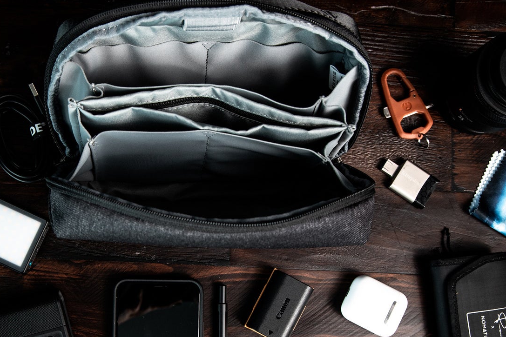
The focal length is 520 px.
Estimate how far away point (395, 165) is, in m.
0.454
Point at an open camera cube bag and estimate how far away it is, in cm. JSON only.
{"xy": [211, 126], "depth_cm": 38.4}
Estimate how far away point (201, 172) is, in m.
0.437
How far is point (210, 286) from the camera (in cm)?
44.9
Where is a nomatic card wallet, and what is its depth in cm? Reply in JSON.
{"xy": [476, 326], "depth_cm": 43.6}
